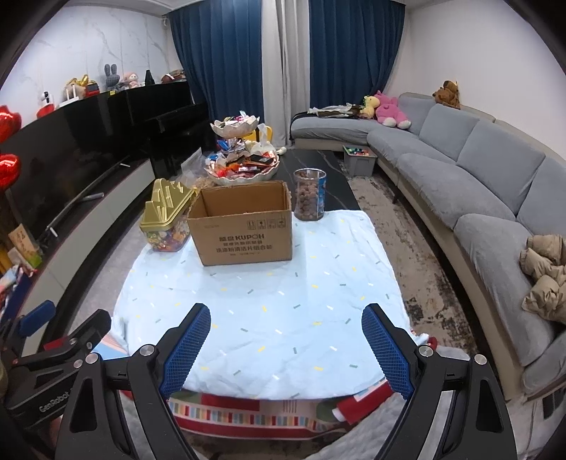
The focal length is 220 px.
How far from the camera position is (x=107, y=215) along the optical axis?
3.664 ft

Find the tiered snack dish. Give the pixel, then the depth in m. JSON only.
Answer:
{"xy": [244, 170], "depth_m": 0.730}

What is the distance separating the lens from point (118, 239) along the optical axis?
130.2 cm

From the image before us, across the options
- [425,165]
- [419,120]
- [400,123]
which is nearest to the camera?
[425,165]

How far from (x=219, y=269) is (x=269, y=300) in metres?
0.16

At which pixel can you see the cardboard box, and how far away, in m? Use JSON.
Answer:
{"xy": [244, 226], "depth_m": 0.465}

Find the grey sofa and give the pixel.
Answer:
(478, 184)

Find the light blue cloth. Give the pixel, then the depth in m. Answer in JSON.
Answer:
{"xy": [262, 304], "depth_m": 0.453}

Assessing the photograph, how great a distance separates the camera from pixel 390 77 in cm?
202.9

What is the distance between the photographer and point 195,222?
447 mm

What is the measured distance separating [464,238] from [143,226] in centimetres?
117.8

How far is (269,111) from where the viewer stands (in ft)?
7.82

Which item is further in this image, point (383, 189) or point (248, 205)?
point (383, 189)

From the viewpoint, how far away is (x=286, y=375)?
33.2 centimetres

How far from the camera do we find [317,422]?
0.34 meters

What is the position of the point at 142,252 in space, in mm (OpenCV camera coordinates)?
(-460, 27, 589)

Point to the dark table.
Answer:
[329,184]

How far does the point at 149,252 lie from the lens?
23.05 inches

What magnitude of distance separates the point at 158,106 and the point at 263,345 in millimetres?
2506

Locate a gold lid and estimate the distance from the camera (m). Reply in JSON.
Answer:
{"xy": [166, 219], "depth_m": 0.534}

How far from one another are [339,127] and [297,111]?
926 millimetres

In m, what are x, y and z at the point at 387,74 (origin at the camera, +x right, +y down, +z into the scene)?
(1.316, -2.216, 1.979)

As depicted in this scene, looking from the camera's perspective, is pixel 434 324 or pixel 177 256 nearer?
pixel 177 256
